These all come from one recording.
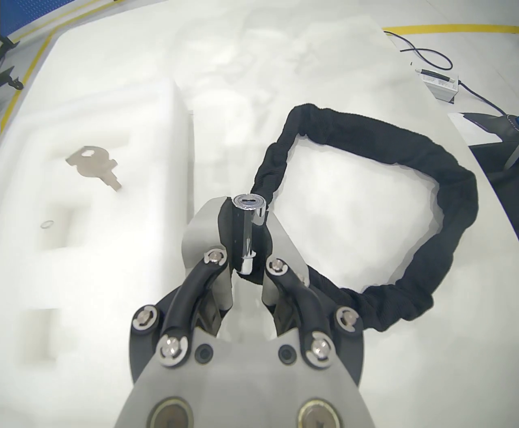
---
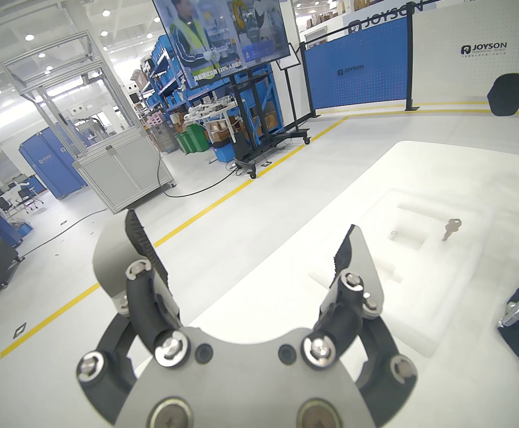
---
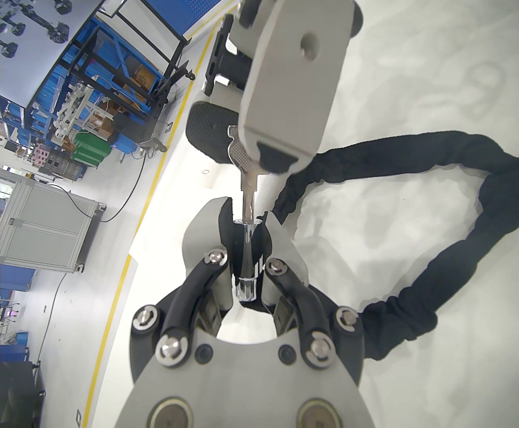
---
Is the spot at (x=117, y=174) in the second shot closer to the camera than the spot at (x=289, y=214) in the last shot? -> no
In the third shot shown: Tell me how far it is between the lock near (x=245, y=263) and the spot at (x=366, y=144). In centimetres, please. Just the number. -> 16.4
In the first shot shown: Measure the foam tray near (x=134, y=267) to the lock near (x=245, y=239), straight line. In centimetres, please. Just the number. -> 9.0
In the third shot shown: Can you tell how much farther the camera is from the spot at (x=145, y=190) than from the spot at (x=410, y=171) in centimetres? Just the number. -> 185.0
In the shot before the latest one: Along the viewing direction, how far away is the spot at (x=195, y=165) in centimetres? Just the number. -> 373.3
